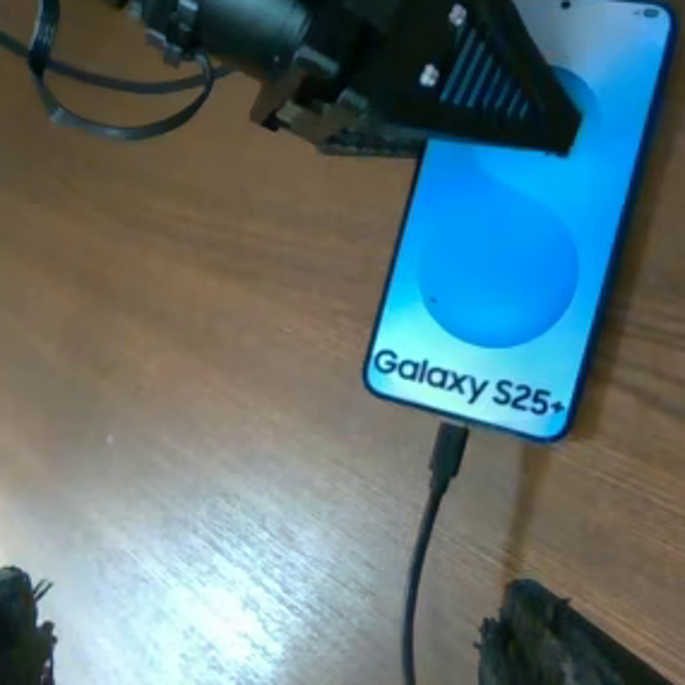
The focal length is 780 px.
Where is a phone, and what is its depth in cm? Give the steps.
Pixel: (515, 212)
Edge pixels: (418, 173), (623, 228)
Size in the image = sqrt((623 - 418)**2 + (228 - 173)**2) = 212 px
Real size ~ 7.5 cm
Distance from the camera = focal length * real size / size in the image = 780 * 7.5 / 212 = 27.6 cm
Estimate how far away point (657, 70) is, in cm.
26.5
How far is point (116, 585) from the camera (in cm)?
44.8
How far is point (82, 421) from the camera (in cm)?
51.1
